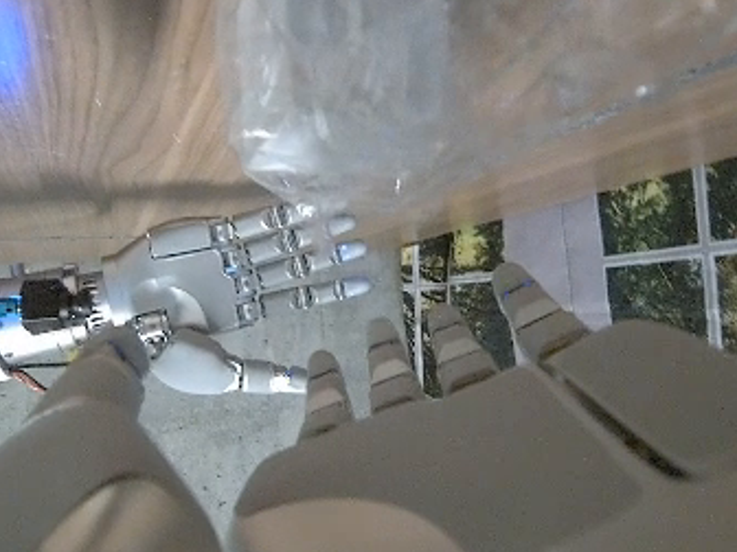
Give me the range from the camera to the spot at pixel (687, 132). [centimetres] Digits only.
40.5
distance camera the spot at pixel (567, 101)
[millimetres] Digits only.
304
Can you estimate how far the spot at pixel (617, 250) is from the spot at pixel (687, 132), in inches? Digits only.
9.0
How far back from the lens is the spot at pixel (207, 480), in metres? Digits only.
0.807
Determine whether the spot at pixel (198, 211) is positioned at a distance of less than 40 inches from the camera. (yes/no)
Yes.
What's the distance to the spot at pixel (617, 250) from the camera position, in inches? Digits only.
24.3
